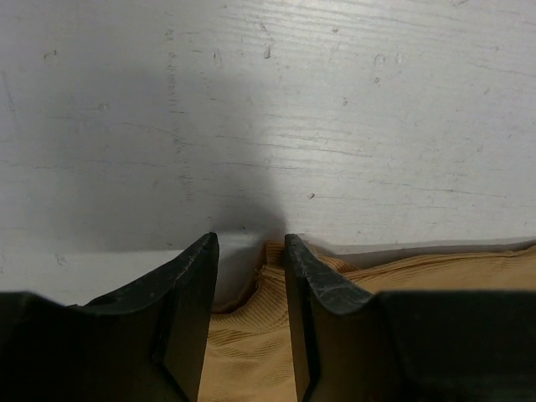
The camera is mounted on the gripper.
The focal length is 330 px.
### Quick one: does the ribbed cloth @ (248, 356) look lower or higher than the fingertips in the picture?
lower

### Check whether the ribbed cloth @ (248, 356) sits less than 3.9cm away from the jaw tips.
no

